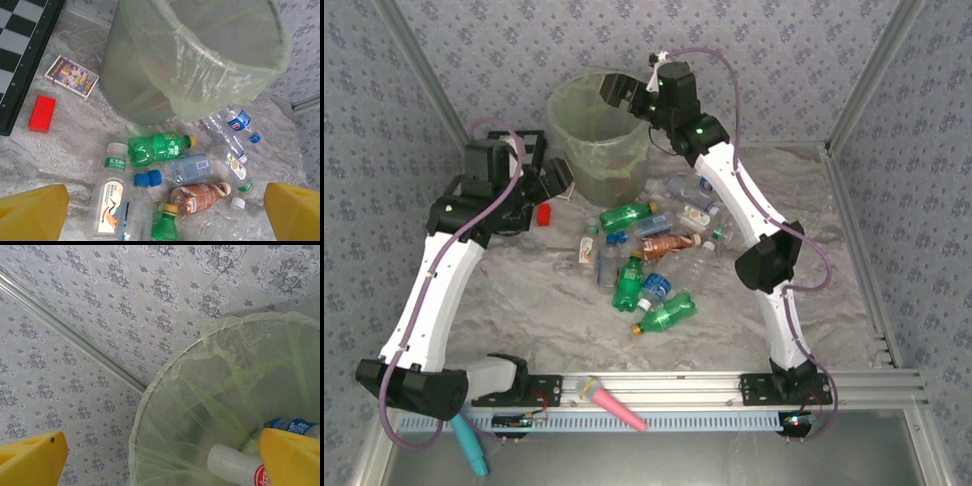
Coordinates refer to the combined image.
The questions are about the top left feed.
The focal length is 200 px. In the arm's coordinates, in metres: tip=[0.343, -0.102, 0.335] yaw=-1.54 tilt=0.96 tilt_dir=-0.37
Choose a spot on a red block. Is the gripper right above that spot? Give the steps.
Red block: pixel (42, 113)
Where the gripper would land: (79, 202)
Offset right in the image ≈ -0.089 m
Offset up in the image ≈ 0.143 m
Image right, in the arm's axes = (cos(yaw), sin(yaw)) = (cos(-1.54), sin(-1.54)) = (0.031, -1.000)
Image up, in the arm's axes = (-sin(yaw), cos(yaw)) = (1.000, 0.031)
Move = offset right × image right + offset up × image up = -0.089 × (0.031, -1.000) + 0.143 × (1.000, 0.031) = (0.140, 0.093) m
Target = tip + move = (0.343, -0.102) + (0.140, 0.093) = (0.483, -0.009) m
Distance to move = √(0.140² + 0.093²) = 0.168 m
Lined up (within 0.02 m)? 0.168 ≥ 0.02, so no
